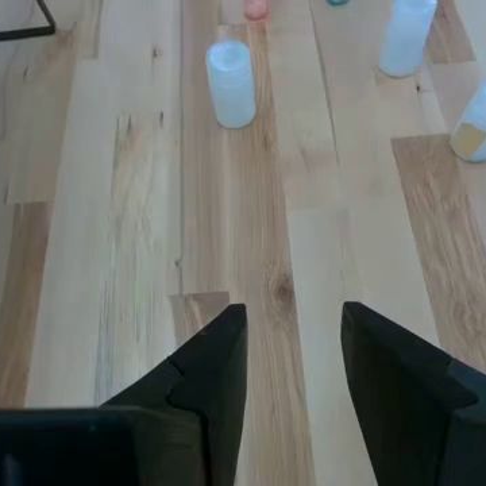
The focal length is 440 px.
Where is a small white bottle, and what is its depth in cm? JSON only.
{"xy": [230, 60], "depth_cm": 30.5}
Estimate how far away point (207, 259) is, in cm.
30.7
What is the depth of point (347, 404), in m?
0.263
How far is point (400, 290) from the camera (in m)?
0.292
